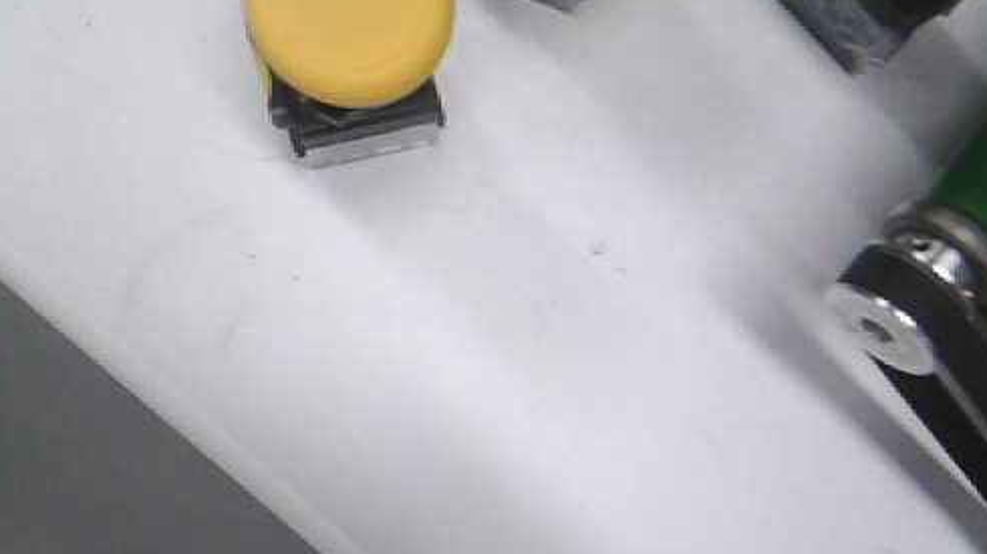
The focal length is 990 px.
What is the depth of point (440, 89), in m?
0.255
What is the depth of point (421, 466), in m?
0.257
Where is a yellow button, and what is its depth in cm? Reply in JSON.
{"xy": [353, 43], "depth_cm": 17.8}
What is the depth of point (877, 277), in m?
0.206
